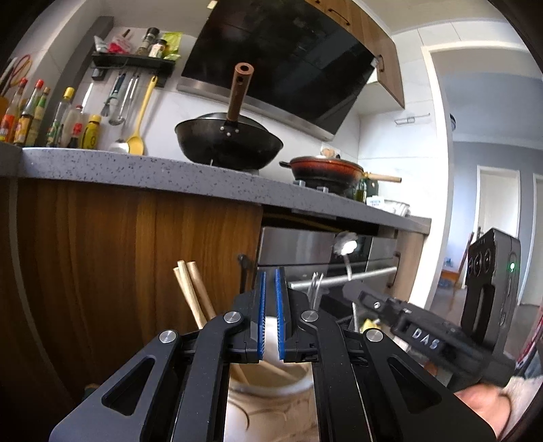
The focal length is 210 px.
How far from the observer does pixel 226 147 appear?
0.517 meters

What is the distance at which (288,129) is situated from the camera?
1.027 meters

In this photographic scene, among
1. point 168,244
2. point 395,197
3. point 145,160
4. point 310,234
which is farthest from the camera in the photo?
point 395,197

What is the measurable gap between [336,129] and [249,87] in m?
0.557

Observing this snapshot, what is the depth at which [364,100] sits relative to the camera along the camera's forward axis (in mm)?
1085

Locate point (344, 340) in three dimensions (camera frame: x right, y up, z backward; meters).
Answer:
(0.029, -0.046, -0.071)

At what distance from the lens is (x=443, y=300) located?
182.5 cm

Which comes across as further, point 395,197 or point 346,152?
point 346,152

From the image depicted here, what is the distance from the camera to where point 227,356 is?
6.5 centimetres

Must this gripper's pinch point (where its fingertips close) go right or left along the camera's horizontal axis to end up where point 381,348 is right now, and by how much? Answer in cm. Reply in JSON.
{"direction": "right", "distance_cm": 3.9}

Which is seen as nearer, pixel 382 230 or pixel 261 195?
pixel 261 195

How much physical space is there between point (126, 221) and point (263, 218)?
9.99 inches

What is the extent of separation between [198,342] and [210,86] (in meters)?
0.933

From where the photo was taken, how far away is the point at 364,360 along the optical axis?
0.200 ft

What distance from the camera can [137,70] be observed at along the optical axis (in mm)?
537

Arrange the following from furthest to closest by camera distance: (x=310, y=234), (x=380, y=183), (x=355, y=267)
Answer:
(x=380, y=183)
(x=355, y=267)
(x=310, y=234)

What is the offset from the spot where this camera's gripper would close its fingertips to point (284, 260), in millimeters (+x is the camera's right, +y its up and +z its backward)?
(27, -37, -286)

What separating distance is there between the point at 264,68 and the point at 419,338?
100.1 centimetres

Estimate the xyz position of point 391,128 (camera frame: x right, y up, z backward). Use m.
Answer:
(0.789, 0.632, -1.111)

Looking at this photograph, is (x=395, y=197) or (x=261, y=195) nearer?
(x=261, y=195)

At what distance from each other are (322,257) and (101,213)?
1.486 feet

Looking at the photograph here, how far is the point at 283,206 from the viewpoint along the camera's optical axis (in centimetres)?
36.1

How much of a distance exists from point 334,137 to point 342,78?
0.416 meters

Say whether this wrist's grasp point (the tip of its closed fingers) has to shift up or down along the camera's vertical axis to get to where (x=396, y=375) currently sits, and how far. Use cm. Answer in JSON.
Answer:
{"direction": "down", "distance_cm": 1.9}

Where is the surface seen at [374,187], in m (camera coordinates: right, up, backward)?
(0.624, 0.227, -1.146)

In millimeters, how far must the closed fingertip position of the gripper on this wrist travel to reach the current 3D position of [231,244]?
230

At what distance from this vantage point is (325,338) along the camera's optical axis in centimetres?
6.6
